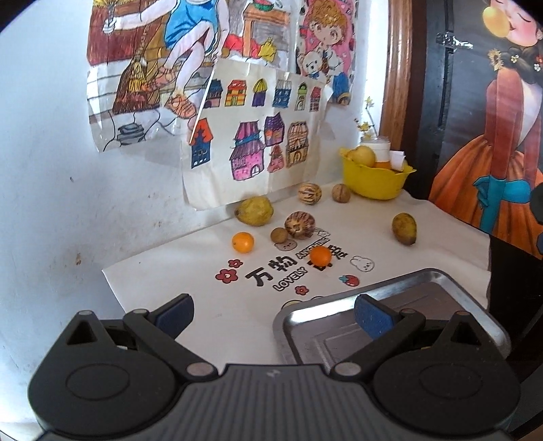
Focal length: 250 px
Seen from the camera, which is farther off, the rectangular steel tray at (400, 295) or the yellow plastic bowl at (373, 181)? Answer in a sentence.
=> Given the rectangular steel tray at (400, 295) and the yellow plastic bowl at (373, 181), the farther one from the lens is the yellow plastic bowl.
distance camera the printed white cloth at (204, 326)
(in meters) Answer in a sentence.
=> Measured from the camera, the printed white cloth at (204, 326) is 0.274 m away.
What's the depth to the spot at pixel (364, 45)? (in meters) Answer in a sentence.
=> The spot at pixel (364, 45) is at a depth of 0.558 m.
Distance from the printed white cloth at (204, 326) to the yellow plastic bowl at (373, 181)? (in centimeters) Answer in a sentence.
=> As the crow flies, the yellow plastic bowl at (373, 181) to the printed white cloth at (204, 326) is 50.5 cm.
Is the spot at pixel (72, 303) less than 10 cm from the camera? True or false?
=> False.
